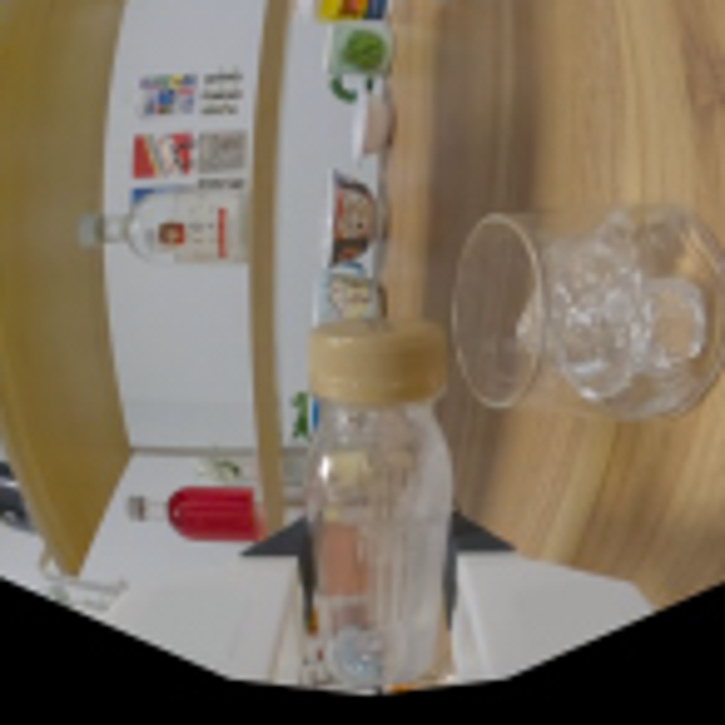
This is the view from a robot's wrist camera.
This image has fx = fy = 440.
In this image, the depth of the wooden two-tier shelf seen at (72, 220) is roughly 27 centimetres.
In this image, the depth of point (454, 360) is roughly 38 centimetres.
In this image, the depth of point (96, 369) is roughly 34 centimetres.
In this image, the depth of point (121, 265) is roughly 186 centimetres.
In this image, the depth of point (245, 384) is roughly 218 centimetres.
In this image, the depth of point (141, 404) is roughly 206 centimetres.
